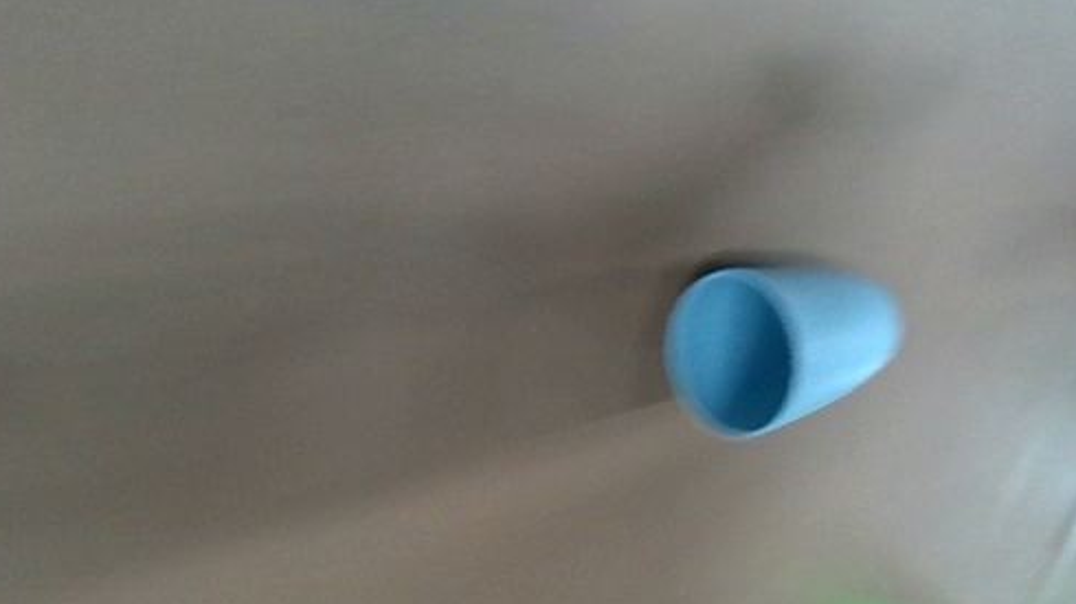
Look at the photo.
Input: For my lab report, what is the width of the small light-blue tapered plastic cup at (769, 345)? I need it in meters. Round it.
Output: 0.07 meters
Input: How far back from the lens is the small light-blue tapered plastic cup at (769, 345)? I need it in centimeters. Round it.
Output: 44 centimeters
